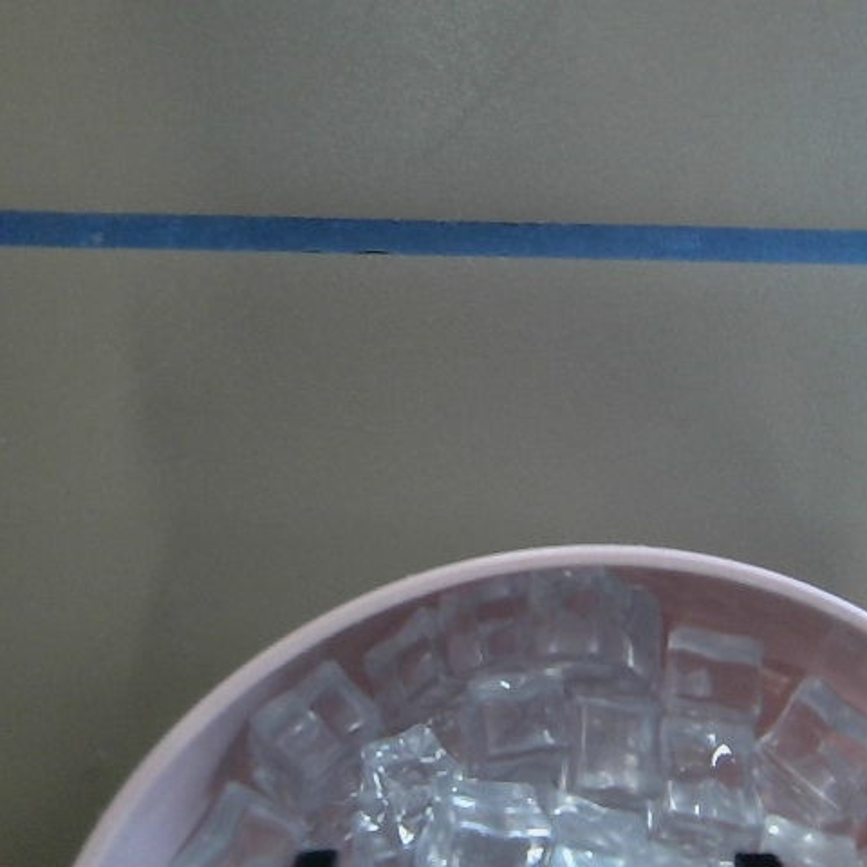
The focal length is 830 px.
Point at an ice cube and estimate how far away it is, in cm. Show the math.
Position in the image: (710, 667)
Edges: (666, 667), (759, 678)
Size in pixels = √((759 − 666)² + (678 − 667)²) = 94 px
True size ≈ 2.3 cm
Depth = focal length × true size / size in pixels = 830 × 2.3 / 94 = 20.3 cm
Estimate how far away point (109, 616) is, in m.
0.240
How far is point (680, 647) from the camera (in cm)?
19.7
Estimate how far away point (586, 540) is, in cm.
24.6
